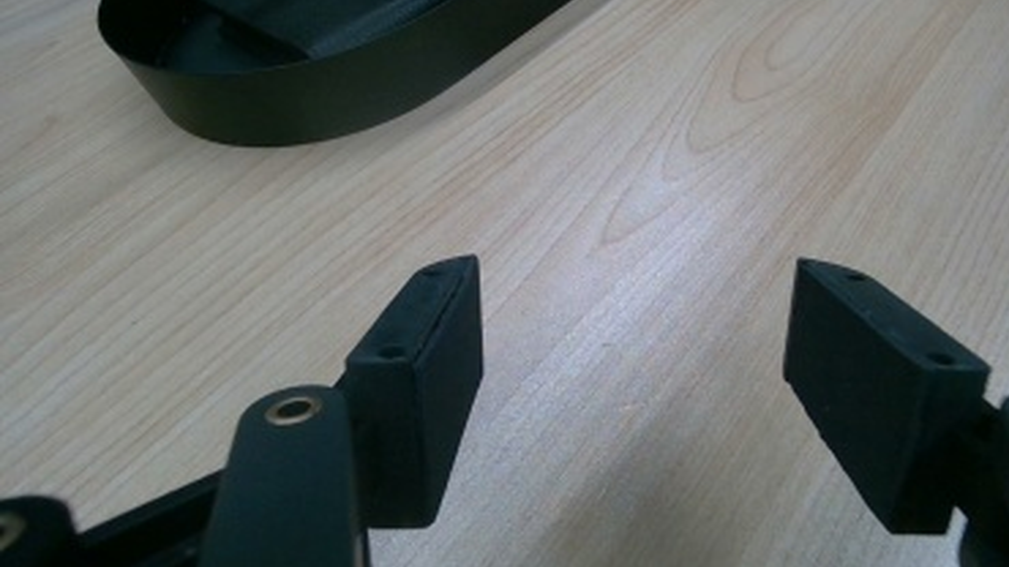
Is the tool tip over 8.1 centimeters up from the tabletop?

No.

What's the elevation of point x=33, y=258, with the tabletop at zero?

It's 0.0 centimeters up.

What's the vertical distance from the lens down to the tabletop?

The camera is at 13.3 centimeters.

